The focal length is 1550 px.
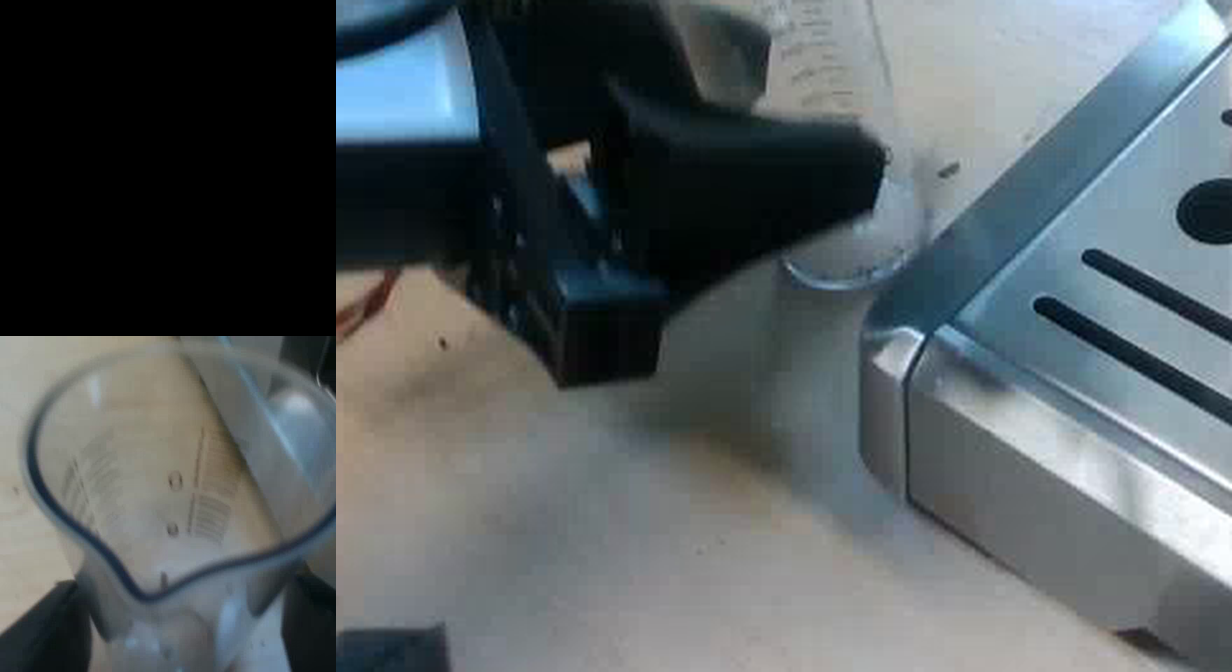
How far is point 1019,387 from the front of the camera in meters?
0.304

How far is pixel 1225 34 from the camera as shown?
35.1cm

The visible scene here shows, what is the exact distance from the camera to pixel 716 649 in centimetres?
35.1

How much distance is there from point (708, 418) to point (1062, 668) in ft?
0.378

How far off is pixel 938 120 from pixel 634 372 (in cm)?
17.1

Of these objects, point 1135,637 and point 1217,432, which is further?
point 1135,637

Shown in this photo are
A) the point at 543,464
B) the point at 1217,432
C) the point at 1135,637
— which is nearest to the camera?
the point at 1217,432

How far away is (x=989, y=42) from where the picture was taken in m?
0.454

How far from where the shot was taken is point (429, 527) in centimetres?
39.7

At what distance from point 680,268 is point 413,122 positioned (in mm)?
61

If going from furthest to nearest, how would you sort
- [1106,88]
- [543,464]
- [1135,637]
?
[543,464] > [1106,88] > [1135,637]

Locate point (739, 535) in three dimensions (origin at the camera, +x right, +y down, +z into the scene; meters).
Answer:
(-0.011, 0.047, 0.369)

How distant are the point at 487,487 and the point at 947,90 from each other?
170mm

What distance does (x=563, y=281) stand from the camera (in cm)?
28.6

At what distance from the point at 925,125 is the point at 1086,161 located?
10.6cm

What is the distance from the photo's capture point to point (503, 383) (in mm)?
421

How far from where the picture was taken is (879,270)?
1.334 feet

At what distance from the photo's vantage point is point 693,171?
31.7cm

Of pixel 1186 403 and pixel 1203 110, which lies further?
pixel 1203 110

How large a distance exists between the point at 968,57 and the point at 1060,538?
0.625ft

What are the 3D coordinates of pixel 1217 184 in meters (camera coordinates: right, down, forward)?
(0.092, -0.032, 0.324)

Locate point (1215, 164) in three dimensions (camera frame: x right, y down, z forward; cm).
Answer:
(9.2, -3.7, 32.6)

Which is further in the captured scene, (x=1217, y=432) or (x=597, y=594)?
(x=597, y=594)
